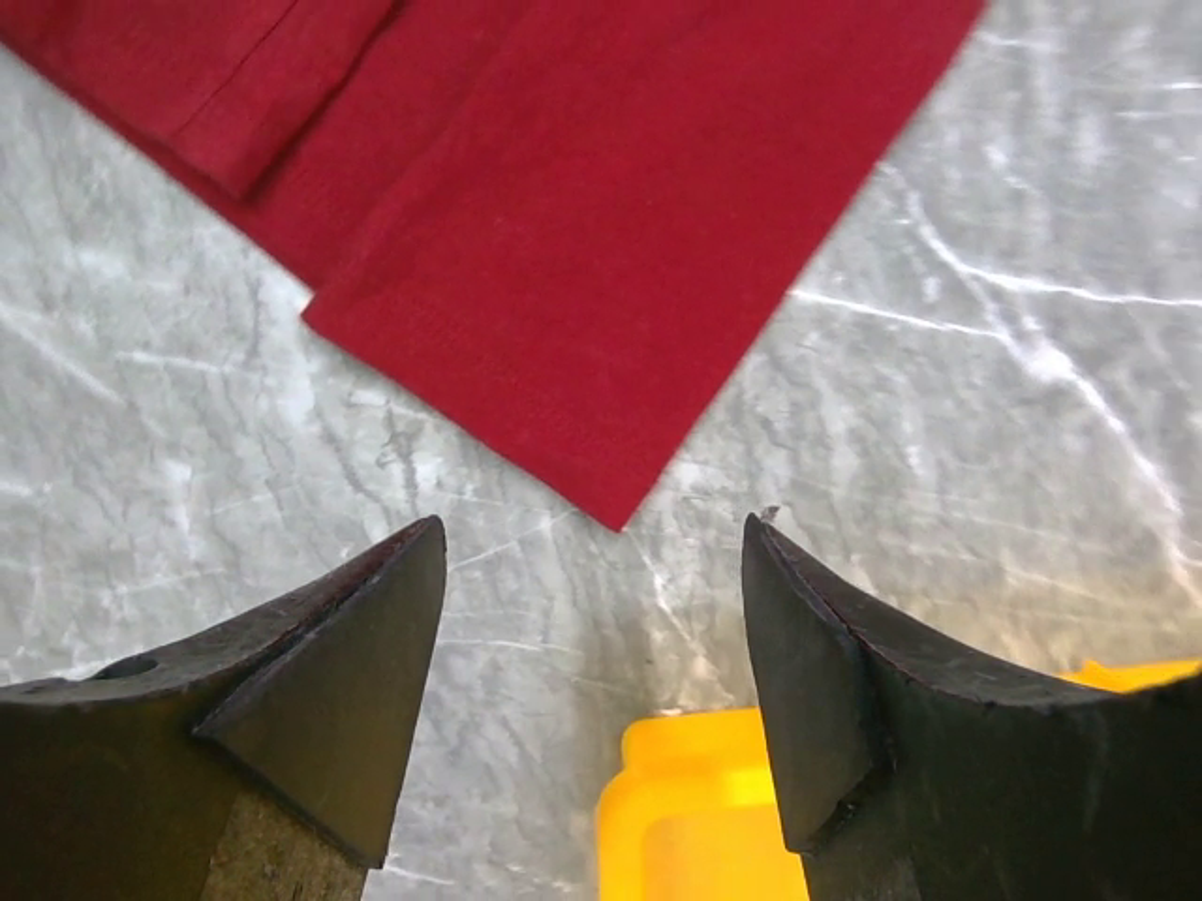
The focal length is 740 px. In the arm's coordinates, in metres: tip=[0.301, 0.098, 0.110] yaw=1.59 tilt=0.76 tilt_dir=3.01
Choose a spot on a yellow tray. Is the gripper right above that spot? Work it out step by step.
Yellow tray: at (703, 845)
Going straight down, the gripper lands at: (562, 468)
Gap right in the picture ~ 0.051 m
Gap up in the picture ~ -0.142 m
Picture right, in the arm's axes = (cos(yaw), sin(yaw)) = (cos(1.59), sin(1.59)) = (-0.019, 1.000)
Picture up, in the arm's axes = (-sin(yaw), cos(yaw)) = (-1.000, -0.019)
Move = gap right * picture right + gap up * picture up = 0.051 * (-0.019, 1.000) + (-0.142) * (-1.000, -0.019) = (0.141, 0.054) m
New position = tip + move = (0.301, 0.098) + (0.141, 0.054) = (0.442, 0.152) m
Distance to move = sqrt(0.141**2 + 0.054**2) = 0.151 m
Lined up (within 0.02 m)? 0.151 >= 0.02, so no
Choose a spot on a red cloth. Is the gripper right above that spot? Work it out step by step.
Red cloth: at (549, 207)
Going straight down, the gripper lands at: (562, 468)
Gap right in the picture ~ -0.003 m
Gap up in the picture ~ 0.083 m
Picture right, in the arm's axes = (cos(yaw), sin(yaw)) = (cos(1.59), sin(1.59)) = (-0.019, 1.000)
Picture up, in the arm's axes = (-sin(yaw), cos(yaw)) = (-1.000, -0.019)
Move = gap right * picture right + gap up * picture up = -0.003 * (-0.019, 1.000) + 0.083 * (-1.000, -0.019) = (-0.083, -0.005) m
New position = tip + move = (0.301, 0.098) + (-0.083, -0.005) = (0.218, 0.093) m
Distance to move = sqrt((-0.083)**2 + (-0.005)**2) = 0.083 m
Lined up (within 0.02 m)? 0.083 >= 0.02, so no
